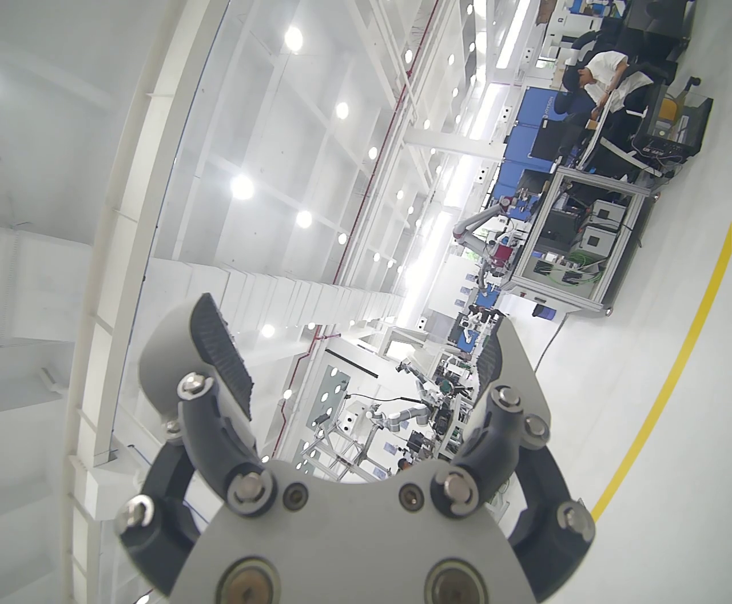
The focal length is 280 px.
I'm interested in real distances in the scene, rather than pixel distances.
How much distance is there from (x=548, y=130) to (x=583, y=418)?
2626 millimetres

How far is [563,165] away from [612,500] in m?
2.856

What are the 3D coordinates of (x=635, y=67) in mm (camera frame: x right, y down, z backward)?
(2472, -2127, -2076)

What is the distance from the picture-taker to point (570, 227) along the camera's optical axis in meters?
2.862

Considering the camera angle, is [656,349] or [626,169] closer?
[656,349]

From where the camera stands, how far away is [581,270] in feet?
8.420

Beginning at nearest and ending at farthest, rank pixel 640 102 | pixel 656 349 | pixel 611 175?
pixel 656 349 < pixel 640 102 < pixel 611 175

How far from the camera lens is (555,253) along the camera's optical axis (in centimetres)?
287.9

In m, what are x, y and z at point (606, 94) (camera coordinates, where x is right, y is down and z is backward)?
(2.278, -1.934, -2.247)

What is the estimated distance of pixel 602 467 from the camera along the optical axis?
5.379ft

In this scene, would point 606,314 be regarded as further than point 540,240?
No

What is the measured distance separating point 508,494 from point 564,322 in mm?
2187

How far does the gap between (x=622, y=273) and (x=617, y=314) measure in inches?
18.40

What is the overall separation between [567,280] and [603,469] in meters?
1.698

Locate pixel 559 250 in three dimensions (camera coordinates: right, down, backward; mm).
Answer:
(2185, -595, -2879)

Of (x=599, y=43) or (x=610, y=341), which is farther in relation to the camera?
(x=599, y=43)

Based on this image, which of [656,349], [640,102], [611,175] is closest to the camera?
[656,349]

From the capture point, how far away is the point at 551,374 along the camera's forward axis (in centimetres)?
318.2

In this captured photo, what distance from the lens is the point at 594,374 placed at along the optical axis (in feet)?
7.397

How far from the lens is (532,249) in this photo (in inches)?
109.54

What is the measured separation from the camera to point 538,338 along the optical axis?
421.9cm

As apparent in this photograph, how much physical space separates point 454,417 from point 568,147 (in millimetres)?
3225

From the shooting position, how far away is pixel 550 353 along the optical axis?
3.520 metres
